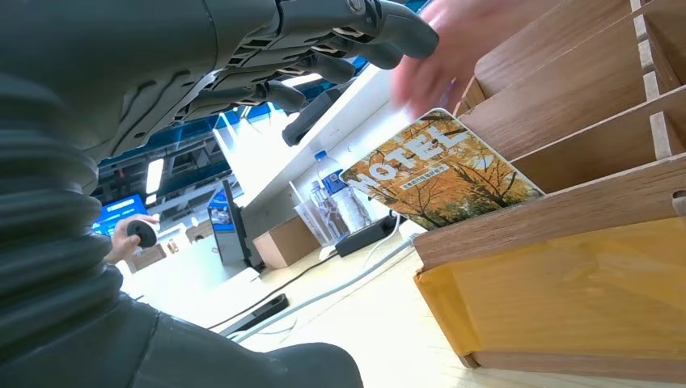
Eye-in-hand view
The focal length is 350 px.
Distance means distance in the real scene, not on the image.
The distance of the point at column 460, row 322 from the point at column 363, row 205 is about 67.7 centimeters.
The point at column 363, row 205 has a depth from the camera of 82.9 centimeters.
Looking through the camera, the point at column 460, row 322 is about 15.3 centimeters away.
